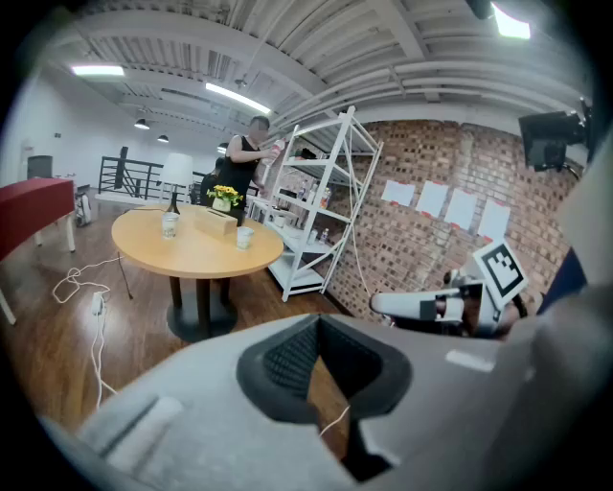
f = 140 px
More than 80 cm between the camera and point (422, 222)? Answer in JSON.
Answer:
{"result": true}
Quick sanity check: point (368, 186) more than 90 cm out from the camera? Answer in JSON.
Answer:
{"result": true}
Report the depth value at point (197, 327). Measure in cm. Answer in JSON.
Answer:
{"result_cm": 74.4}
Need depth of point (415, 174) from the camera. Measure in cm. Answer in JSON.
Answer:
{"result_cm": 103.3}
